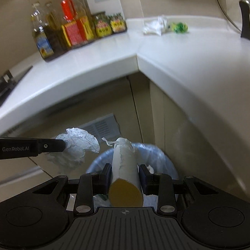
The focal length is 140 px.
I want the one farther from the camera, the tabletop @ (192, 63) or the spot at pixel (8, 182). That's the spot at pixel (8, 182).
In this image, which is closer: the spot at pixel (131, 88) or the cardboard tube @ (124, 163)? The closer one is the cardboard tube @ (124, 163).
Which one's further back, the white countertop @ (91, 63) or the spot at pixel (135, 194)? The white countertop @ (91, 63) is the more distant one.
What's the distance to the lined trash bin @ (156, 156) from the camera position? About 37.8 centimeters from the camera.
the spot at pixel (193, 119) vs the spot at pixel (130, 88), which is further away The spot at pixel (130, 88) is further.
Roughly how far is the lined trash bin @ (156, 156) from the spot at pixel (130, 88) in the actual scene? Estimated: 19.0 centimeters.
Estimate the camera's range to the spot at pixel (146, 11). 37.9 centimeters, roughly.
